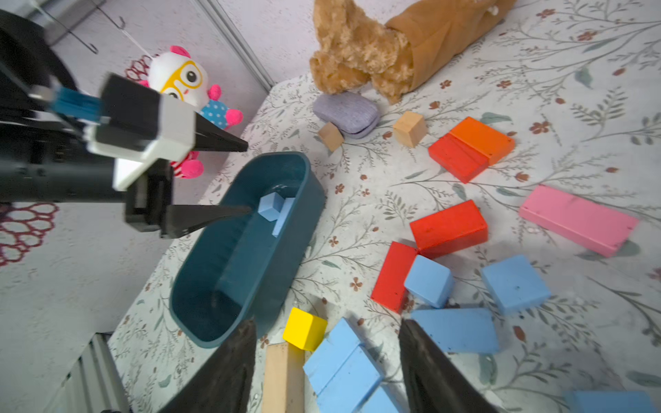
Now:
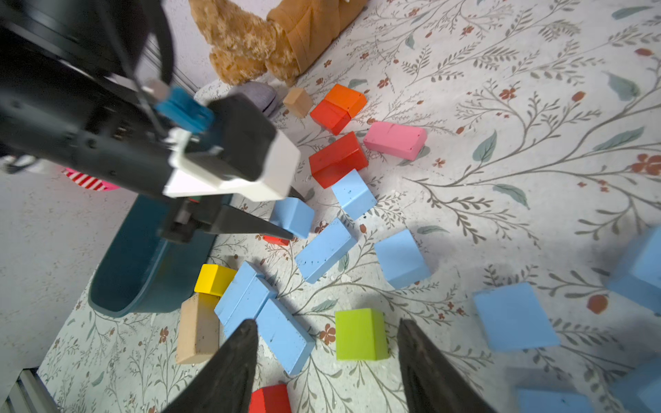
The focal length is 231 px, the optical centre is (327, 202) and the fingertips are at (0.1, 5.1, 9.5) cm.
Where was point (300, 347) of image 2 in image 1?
out of view
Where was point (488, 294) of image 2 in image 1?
out of view
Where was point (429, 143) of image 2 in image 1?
[638, 238]
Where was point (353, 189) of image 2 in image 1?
[524, 286]
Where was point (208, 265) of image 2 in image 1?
[300, 311]
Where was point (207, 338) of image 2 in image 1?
[295, 402]
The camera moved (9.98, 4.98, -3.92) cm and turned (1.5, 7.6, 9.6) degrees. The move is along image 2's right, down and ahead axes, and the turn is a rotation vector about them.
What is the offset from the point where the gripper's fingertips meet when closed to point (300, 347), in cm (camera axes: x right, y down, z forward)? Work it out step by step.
Match in image 1: out of view, so can't triangulate
Depth ≈ 19.4 cm
Right of the camera ≈ -2.3 cm
Down from the camera ≈ 11.4 cm
Offset = (right, down, depth) - fingertips = (-2.3, 11.4, 19.4) - (0.1, 5.1, 9.5) = (-2.4, 6.3, 9.9) cm
Between the fingers? no
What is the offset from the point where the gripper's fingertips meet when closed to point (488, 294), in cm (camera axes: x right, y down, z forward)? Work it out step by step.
Match in image 1: out of view, so can't triangulate
Depth ≈ 13.7 cm
Right of the camera ≈ 9.5 cm
Down from the camera ≈ 5.1 cm
Offset = (right, down, depth) - fingertips = (9.5, 5.1, 13.7) - (0.1, 5.1, 9.5) = (9.4, 0.0, 4.2) cm
Between the fingers? no
